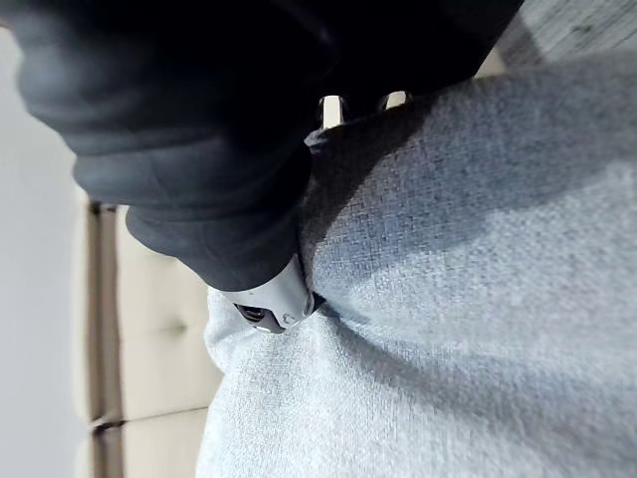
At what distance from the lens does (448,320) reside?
6.4 centimetres

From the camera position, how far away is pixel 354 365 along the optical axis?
8.2 cm

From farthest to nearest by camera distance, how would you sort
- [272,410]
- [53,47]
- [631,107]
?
[272,410] → [631,107] → [53,47]

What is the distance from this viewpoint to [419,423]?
0.067 metres

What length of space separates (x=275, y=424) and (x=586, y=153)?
0.348ft

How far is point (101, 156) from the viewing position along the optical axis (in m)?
0.045

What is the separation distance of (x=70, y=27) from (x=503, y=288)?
7.3cm

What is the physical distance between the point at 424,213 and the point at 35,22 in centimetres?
6.4

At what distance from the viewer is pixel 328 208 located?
0.070 meters

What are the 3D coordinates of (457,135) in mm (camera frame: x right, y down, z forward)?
(28, -22, 57)

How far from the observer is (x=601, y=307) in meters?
0.048

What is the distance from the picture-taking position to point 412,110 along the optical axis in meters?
0.062

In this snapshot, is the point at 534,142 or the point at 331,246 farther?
the point at 331,246

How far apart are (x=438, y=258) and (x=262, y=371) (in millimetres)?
81

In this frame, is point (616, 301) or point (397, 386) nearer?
point (616, 301)

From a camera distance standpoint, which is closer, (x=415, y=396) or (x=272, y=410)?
(x=415, y=396)

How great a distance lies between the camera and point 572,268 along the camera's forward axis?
4.9 centimetres

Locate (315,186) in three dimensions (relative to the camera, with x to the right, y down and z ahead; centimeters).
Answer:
(0.1, -1.5, 7.2)

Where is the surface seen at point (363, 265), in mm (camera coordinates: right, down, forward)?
(12, 3, 69)

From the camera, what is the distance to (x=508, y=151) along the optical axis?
2.12 inches

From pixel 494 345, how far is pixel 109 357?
0.943 m

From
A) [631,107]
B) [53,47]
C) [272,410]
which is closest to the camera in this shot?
[53,47]

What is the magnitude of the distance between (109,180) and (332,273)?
49 mm
